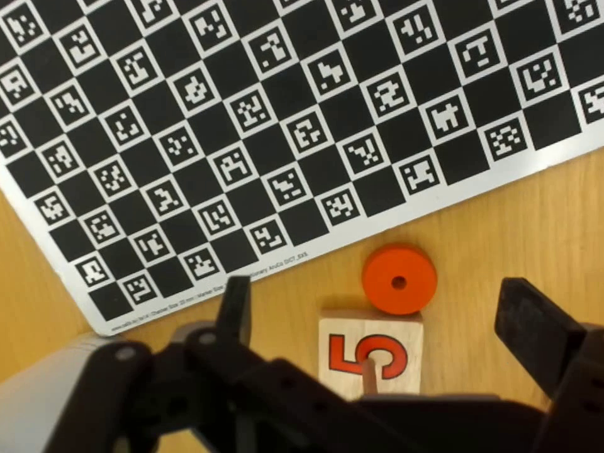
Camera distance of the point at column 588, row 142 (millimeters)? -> 207
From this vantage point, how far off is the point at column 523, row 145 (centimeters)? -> 21
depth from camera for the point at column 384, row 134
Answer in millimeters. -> 214
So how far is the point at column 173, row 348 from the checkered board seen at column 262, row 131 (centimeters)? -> 13
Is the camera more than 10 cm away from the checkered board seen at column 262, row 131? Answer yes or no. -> yes
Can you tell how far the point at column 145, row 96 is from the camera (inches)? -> 9
